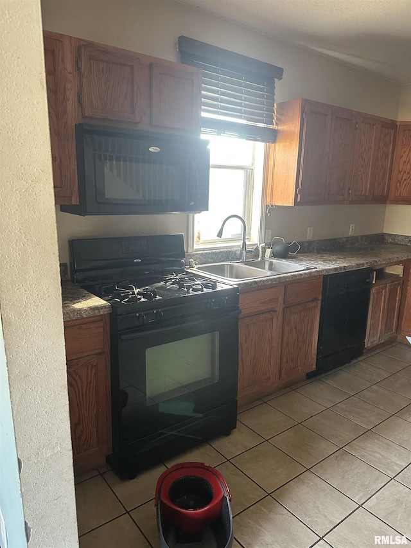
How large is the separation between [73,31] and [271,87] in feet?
4.93

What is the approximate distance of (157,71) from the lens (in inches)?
82.4

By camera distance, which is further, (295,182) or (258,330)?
(295,182)

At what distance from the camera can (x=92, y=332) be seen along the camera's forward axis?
182 centimetres

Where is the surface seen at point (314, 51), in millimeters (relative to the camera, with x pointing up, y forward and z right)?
(1813, 3205, 885)

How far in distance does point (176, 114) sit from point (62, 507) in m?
1.91

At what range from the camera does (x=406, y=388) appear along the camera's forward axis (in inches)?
115

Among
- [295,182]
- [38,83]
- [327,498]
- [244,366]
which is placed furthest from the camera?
[295,182]

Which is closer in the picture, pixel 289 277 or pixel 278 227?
pixel 289 277

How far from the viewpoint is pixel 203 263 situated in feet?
9.39

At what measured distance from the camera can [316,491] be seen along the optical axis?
192 centimetres

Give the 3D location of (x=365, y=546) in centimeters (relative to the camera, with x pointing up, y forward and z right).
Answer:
(-112, 162, 66)

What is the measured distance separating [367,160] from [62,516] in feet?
11.5

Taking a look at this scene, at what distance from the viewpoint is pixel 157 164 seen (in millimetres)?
2102

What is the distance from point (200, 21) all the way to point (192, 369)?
2186 mm

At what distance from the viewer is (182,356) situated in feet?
6.71

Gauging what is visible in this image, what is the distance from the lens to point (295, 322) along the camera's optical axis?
2.73 meters

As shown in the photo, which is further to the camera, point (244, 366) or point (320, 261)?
point (320, 261)

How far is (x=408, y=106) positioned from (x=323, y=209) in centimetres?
155

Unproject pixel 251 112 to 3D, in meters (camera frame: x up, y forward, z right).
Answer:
(1.19, 2.90, 0.34)

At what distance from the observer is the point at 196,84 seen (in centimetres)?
226

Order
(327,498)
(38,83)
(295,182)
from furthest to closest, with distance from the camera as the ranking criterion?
(295,182) > (327,498) > (38,83)

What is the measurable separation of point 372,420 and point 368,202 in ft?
6.76
